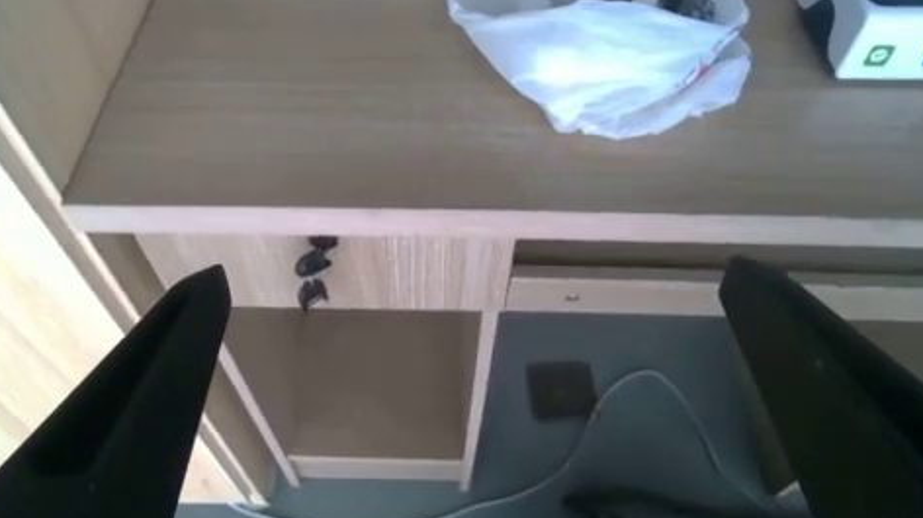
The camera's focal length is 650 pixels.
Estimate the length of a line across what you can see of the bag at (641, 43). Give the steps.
Actual size ≈ 20.2 cm
Endpoints: (474, 43), (742, 43)
Size in pixels = 742 − 474 = 268 px
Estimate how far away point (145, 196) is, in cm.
43.5
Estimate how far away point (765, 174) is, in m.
0.455
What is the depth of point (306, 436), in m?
0.966
